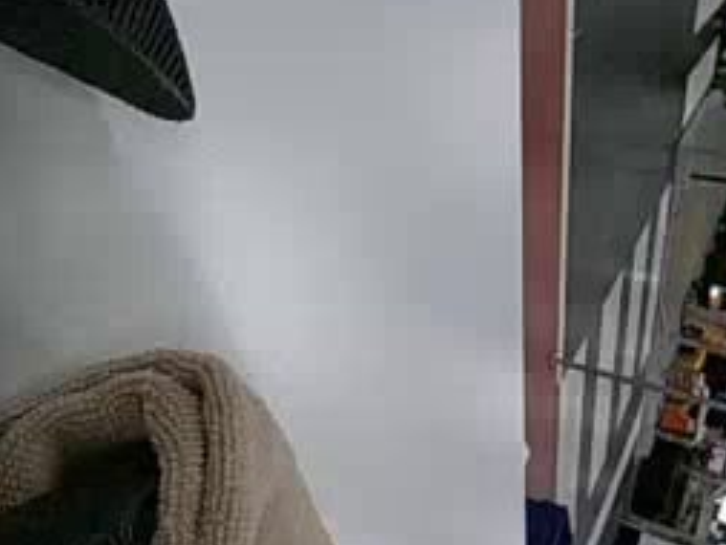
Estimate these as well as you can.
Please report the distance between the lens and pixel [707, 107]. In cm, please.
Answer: 653.8 cm.
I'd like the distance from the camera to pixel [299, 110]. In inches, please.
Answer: 9.6 in.
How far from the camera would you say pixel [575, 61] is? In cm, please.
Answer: 292.0 cm.
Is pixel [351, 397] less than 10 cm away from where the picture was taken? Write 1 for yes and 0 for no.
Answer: 0
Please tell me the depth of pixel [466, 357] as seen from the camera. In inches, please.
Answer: 16.8 in.
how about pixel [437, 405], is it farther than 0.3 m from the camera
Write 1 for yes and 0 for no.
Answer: 1
